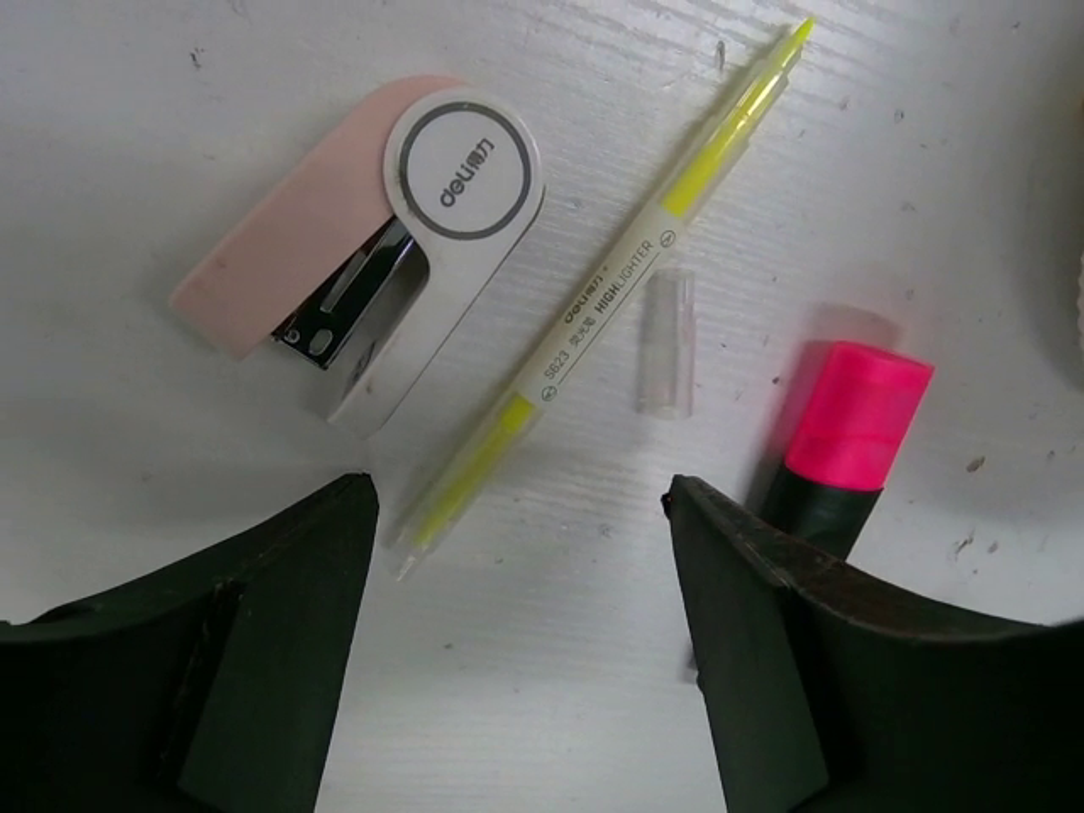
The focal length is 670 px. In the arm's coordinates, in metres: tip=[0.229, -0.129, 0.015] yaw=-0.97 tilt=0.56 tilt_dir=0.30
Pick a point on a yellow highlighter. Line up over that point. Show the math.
Yellow highlighter: at (649, 241)
Spot straight below the gripper: (514, 469)
Gap right in the image ≈ 0.030 m
Gap up in the image ≈ 0.052 m
Image right, in the arm's axes = (cos(yaw), sin(yaw)) = (cos(-0.97), sin(-0.97)) = (0.565, -0.825)
Image up, in the arm's axes = (-sin(yaw), cos(yaw)) = (0.825, 0.565)
Move = gap right * image right + gap up * image up = 0.030 * (0.565, -0.825) + 0.052 * (0.825, 0.565) = (0.060, 0.005) m
Goal = tip + move = (0.229, -0.129) + (0.060, 0.005) = (0.289, -0.124) m
Distance to move = sqrt(0.060^2 + 0.005^2) = 0.060 m
Lined up already (within 0.02 m)? 0.060 >= 0.02, so no
